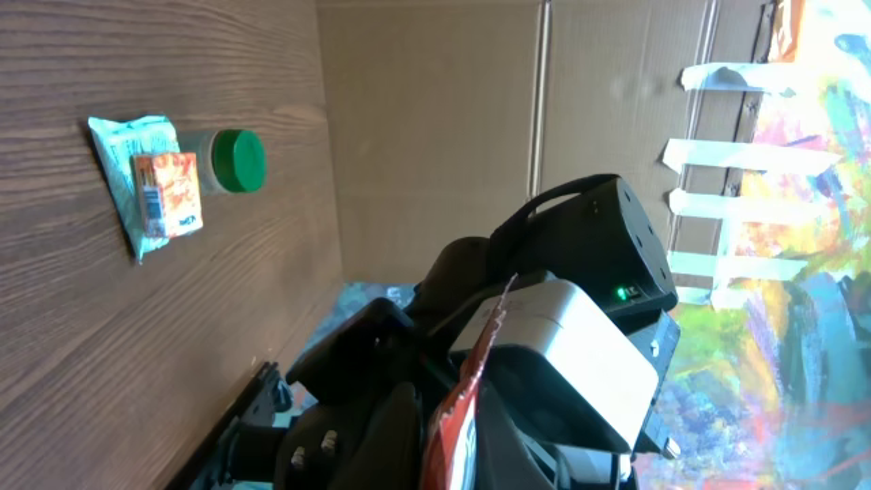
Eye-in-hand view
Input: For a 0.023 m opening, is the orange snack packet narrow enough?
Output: no
